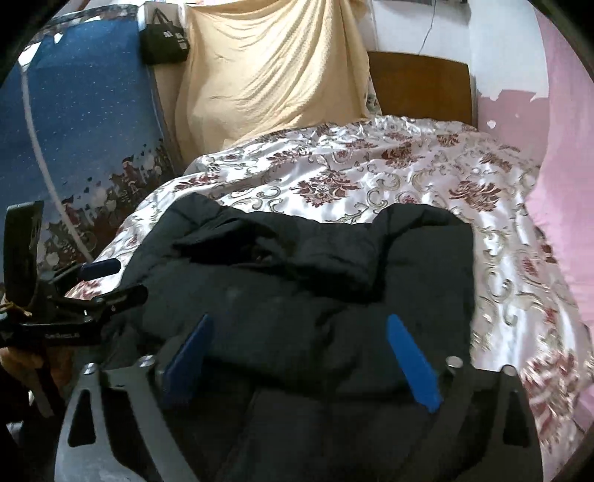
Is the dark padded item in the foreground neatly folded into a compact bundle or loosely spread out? It is loosely spread out, with a rumpled upper edge.
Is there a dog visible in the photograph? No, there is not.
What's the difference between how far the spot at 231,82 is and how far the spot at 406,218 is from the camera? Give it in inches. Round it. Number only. 29
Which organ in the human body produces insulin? The pancreas.
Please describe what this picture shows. A gripper with blue-tipped fingers is positioned before a dark padded garment or fabric item lying on a bed with a patterned, shiny cover, with draped cloths in the background.
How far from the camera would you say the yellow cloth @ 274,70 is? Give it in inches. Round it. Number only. 38
